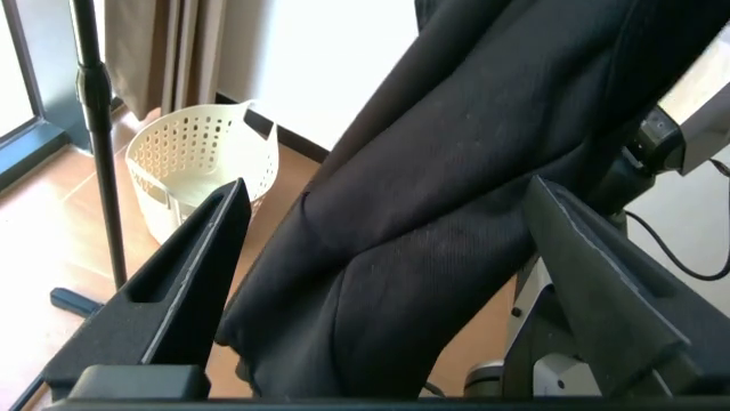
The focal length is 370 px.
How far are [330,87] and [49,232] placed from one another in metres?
0.97

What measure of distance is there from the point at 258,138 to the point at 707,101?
1050mm

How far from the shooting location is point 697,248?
52.00 inches

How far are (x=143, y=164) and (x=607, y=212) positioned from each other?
3.576 feet

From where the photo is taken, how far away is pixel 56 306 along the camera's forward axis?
93.2 cm

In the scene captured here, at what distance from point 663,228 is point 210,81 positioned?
66.32 inches

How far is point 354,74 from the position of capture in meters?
1.30

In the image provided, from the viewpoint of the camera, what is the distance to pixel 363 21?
46.17 inches

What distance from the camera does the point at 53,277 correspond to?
3.173ft

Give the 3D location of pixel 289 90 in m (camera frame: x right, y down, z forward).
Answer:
(-0.275, -0.436, 1.399)

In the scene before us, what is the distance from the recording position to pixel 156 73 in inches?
47.66

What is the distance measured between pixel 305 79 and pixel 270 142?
35.1 cm

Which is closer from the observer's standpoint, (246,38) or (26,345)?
(26,345)

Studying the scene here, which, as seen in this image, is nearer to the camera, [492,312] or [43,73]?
[43,73]

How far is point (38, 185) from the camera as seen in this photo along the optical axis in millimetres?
1095

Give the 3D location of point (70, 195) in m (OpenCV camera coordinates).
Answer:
(-0.885, -0.031, 1.113)

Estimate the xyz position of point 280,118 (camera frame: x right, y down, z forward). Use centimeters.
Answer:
(-33.1, -35.5, 149.8)

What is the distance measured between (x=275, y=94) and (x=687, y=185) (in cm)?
146.1

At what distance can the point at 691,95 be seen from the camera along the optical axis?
15.25 inches

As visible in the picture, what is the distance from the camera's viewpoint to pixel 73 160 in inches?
46.71
